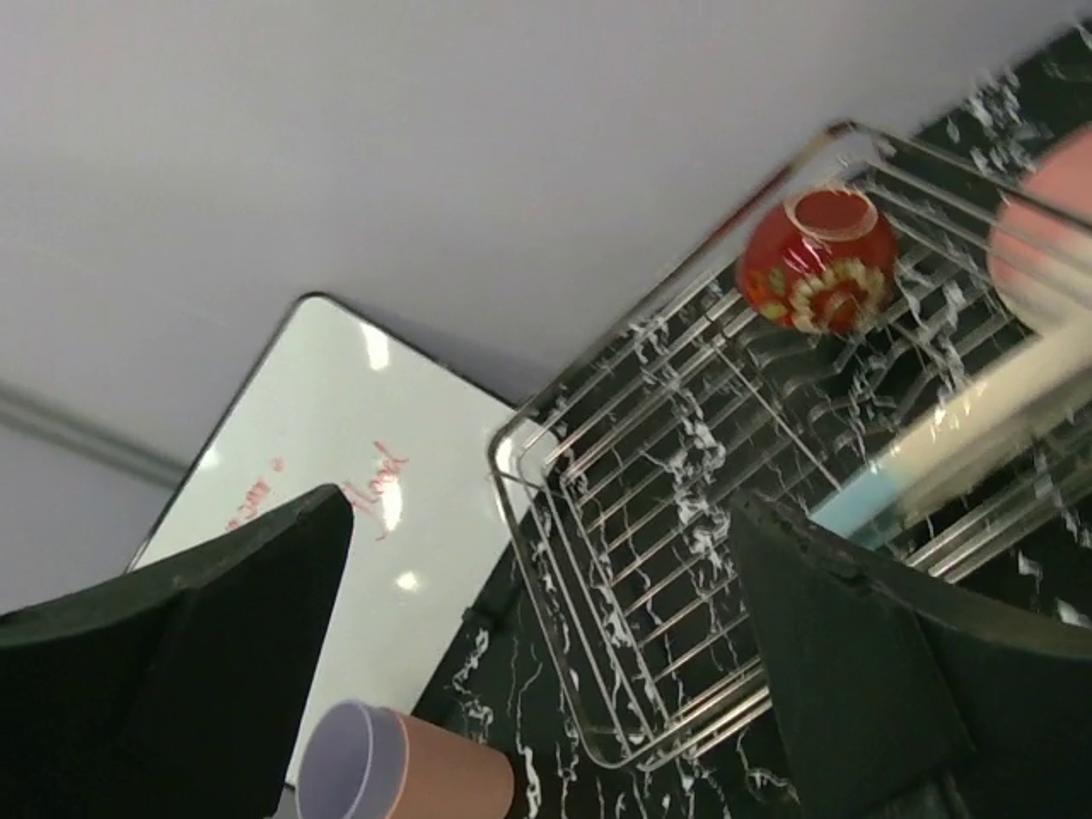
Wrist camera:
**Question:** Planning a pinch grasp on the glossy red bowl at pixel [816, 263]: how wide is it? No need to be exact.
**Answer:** Something like 10 cm.

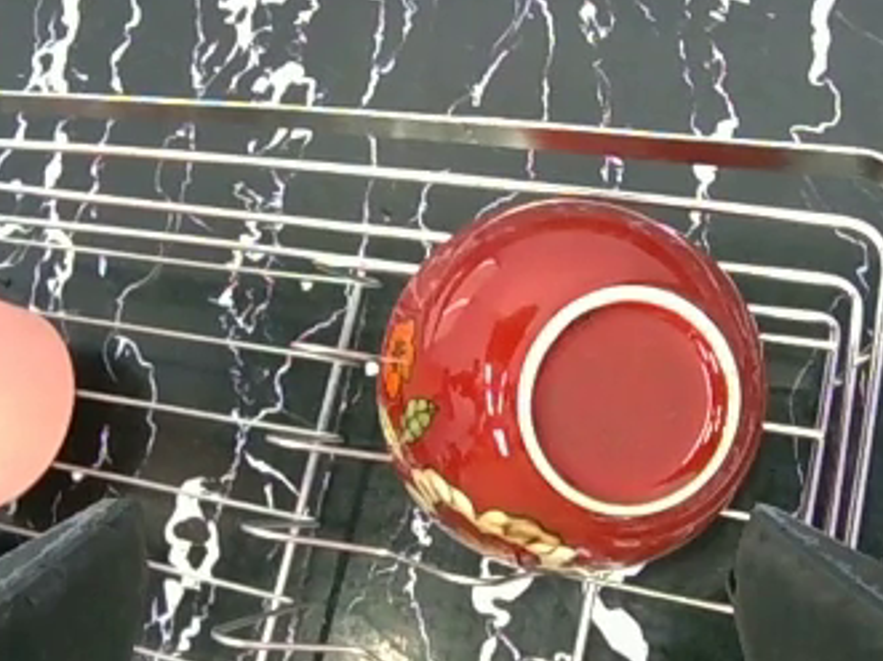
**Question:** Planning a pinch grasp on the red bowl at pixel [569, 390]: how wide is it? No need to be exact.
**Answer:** Something like 11 cm.

